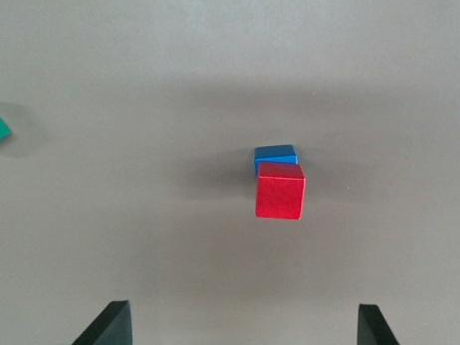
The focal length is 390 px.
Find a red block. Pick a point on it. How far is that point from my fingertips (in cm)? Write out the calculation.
Where the fingertips would meet: pixel (247, 311), depth: about 16.4 cm
Red block: pixel (281, 180), depth: about 40.0 cm
Ahead = object depth - fingertip depth = 40.0 - 16.4 = 23.6 cm
Right of the fingertips: about 1.9 cm
Down from the fingertips: about -5.1 cm
Total distance = sqrt(ahead^2 + right^2 + down^2) = sqrt(23.6^2 + 1.9^2 + (-5.1)^2) = 24.2 cm
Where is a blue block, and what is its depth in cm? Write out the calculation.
Position in the image: (281, 154)
Edge pixels: (253, 162), (295, 150)
Span in the image = sqrt((295 - 253)^2 + (162 - 150)^2) = 44 px
True span: about 5.3 cm
Distance = focal length * true span / span in the image = 390 * 5.3 / 44 = 47.0 cm
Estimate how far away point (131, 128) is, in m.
0.47
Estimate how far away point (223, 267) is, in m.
0.54
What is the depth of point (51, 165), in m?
0.48
